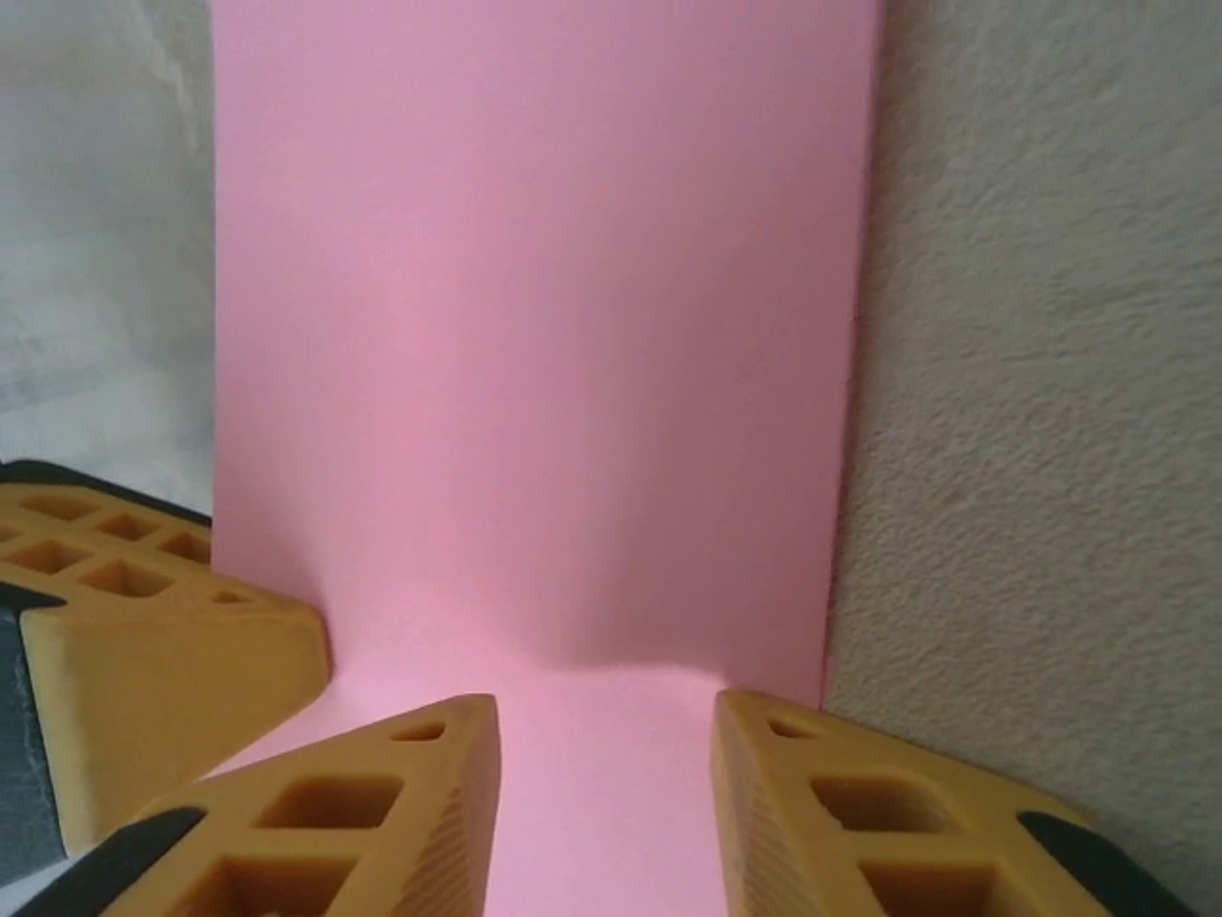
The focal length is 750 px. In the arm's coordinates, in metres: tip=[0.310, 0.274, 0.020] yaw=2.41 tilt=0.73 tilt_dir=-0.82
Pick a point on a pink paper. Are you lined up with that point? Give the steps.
Pink paper: at (541, 239)
Going straight down, the gripper lands at: (646, 697)
Error right in the picture ~ -0.017 m
Error up in the picture ~ 0.058 m
Picture right, in the arm's axes = (cos(yaw), sin(yaw)) = (cos(2.41), sin(2.41)) = (-0.744, 0.668)
Picture up, in the arm's axes = (-sin(yaw), cos(yaw)) = (-0.668, -0.744)
Move = error right * picture right + error up * picture up = -0.017 * (-0.744, 0.668) + 0.058 * (-0.668, -0.744) = (-0.026, -0.055) m
New position = tip + move = (0.310, 0.274) + (-0.026, -0.055) = (0.284, 0.219) m
Distance to move = sqrt((-0.026)**2 + (-0.055)**2) = 0.061 m
Lined up (within 0.02 m)? 0.061 >= 0.02, so no
